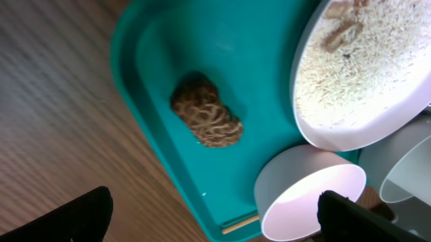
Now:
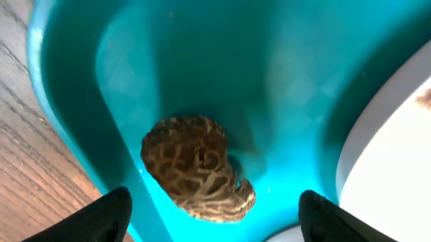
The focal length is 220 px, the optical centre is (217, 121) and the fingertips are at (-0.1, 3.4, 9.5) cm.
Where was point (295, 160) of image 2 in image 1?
[263, 101]
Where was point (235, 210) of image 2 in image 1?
[231, 131]
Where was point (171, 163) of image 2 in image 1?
[190, 103]
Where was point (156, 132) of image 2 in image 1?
[178, 89]
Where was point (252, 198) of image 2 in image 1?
[241, 125]
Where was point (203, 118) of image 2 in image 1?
[201, 77]
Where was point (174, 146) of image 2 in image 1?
[189, 94]
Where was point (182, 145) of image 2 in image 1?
[193, 92]
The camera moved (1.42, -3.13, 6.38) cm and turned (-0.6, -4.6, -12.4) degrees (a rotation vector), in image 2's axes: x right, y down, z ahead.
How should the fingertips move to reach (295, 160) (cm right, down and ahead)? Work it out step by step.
Same point in image 1: (263, 101)
Lens distortion: small
Corrected for the turn = (263, 101) rotated by (0.6, 4.6, 12.4) degrees = (285, 111)
Shift in y = 111 - 160 = -49 px
Pixels from centre = 111 - 121 = -10 px
Depth = (focal length * move down - pixels from centre * move ahead) / shift = (220 * (-3.13) - (-10) * 6.38) / (-49) = (-688.6 - (-63.8)) / (-49) = -624.8 / (-49) = 12.8 cm
Right of the camera = (x - centre x) * depth / focal length = (295 - 217) * 12.8 / 220 = 4.5 cm
Down from the camera = (y - centre y) * depth / focal length = (160 - 121) * 12.8 / 220 = 2.3 cm
From the fingertips = (right, down, depth) - fingertips = (4.5, 2.3, 12.8) - (-0.1, 3.4, 9.5) = (4.6, -1.1, 3.3) cm
Is that point where the fingertips would close? no
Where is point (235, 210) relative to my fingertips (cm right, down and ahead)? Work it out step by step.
Same point in image 1: (231, 131)
Lens distortion: small
Corrected for the turn = (231, 131) rotated by (0.6, 4.6, 12.4) degrees = (246, 133)
Shift in y = 133 - 210 = -77 px
Pixels from centre = 133 - 121 = 12 px
Depth = (focal length * move down - pixels from centre * move ahead) / shift = (220 * (-3.13) - 12 * 6.38) / (-77) = (-688.6 - 76.56) / (-77) = -765.16 / (-77) = 9.9 cm
Right of the camera = (x - centre x) * depth / focal length = (235 - 217) * 9.9 / 220 = 0.8 cm
Down from the camera = (y - centre y) * depth / focal length = (210 - 121) * 9.9 / 220 = 4.0 cm
From the fingertips = (right, down, depth) - fingertips = (0.8, 4.0, 9.9) - (-0.1, 3.4, 9.5) = (0.9, 0.6, 0.4) cm
Is that point where the fingertips would close? yes
